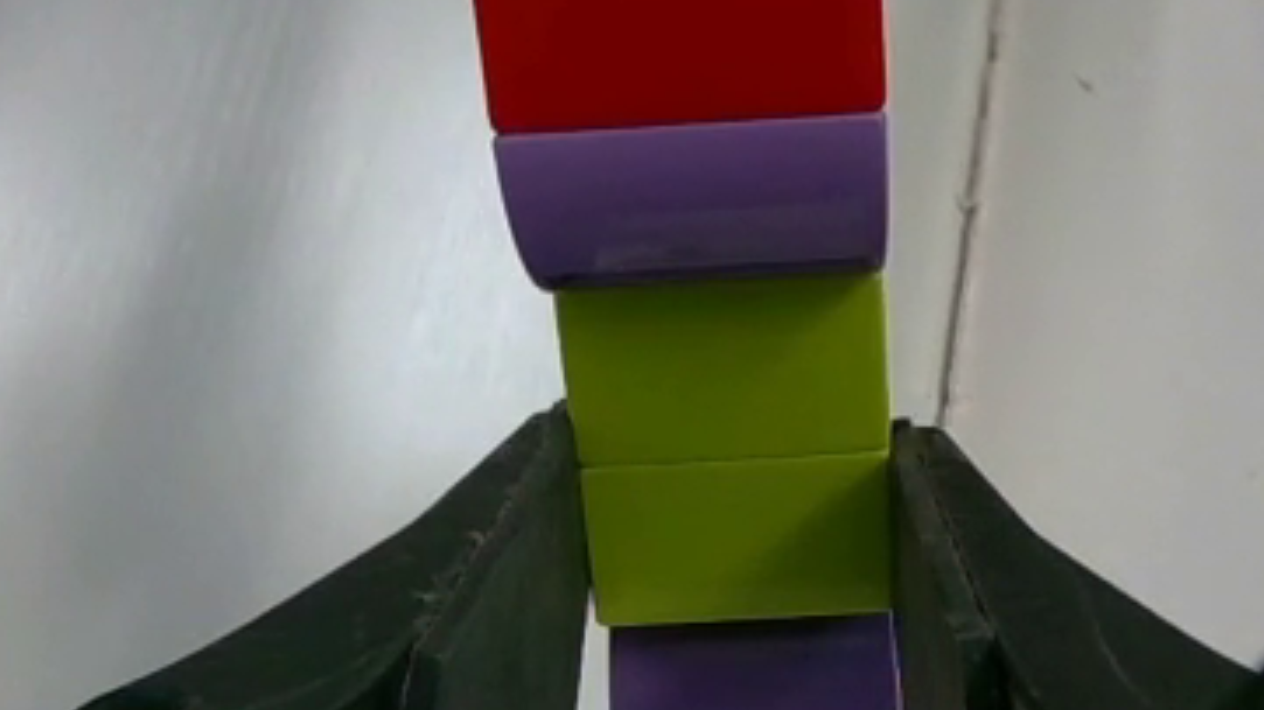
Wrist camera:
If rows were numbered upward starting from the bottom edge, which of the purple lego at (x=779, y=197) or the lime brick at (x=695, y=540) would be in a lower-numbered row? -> The lime brick
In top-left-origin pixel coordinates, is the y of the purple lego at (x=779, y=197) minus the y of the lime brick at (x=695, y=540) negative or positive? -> Negative
